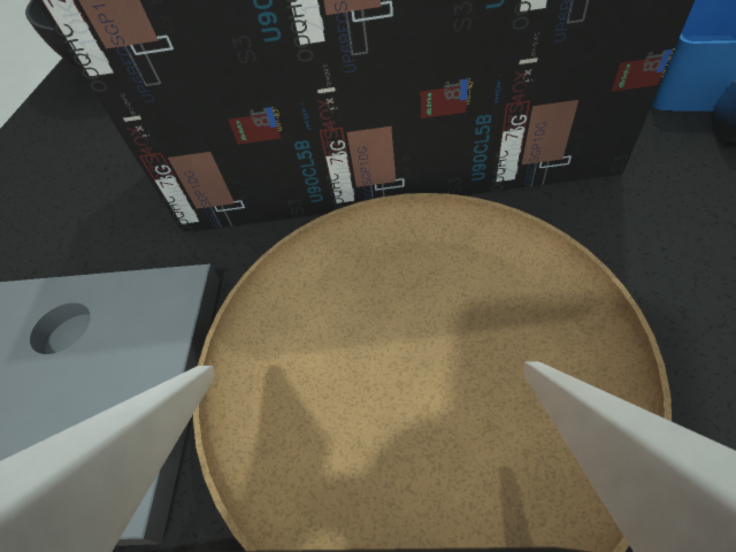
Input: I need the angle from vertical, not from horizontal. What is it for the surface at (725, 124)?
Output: 0°.
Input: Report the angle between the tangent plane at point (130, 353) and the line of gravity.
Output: 90°.
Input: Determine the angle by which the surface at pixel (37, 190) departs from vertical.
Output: 90°.
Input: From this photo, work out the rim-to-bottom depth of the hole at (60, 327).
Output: 0.009 metres.
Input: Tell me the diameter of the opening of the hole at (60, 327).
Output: 0.024 metres.
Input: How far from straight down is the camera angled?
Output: 38°.
